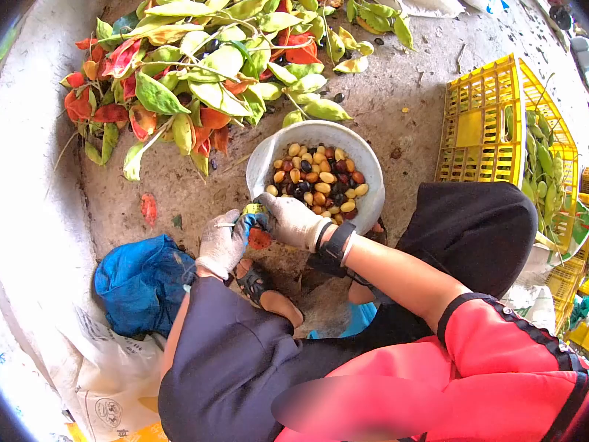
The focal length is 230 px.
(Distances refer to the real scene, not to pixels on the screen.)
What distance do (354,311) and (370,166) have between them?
39.1 cm

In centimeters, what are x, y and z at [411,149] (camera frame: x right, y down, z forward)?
(31.7, -19.6, 53.6)

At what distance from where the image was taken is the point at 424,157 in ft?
1.77

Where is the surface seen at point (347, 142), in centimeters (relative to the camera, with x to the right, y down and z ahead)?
(11.8, -17.3, 47.0)

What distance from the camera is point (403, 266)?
29.4 cm

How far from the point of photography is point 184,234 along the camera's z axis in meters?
0.54

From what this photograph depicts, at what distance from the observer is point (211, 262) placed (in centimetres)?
32.6

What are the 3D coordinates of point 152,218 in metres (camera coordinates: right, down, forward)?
(-0.381, -0.007, 0.518)

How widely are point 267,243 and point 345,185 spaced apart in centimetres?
21.9

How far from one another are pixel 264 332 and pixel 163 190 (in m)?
0.44

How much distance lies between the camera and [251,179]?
0.45 meters

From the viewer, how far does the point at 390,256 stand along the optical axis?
0.996 ft

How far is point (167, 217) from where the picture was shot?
0.52m

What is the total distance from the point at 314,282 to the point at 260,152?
0.35 m

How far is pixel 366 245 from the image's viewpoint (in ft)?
1.03

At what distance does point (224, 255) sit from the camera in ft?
1.08
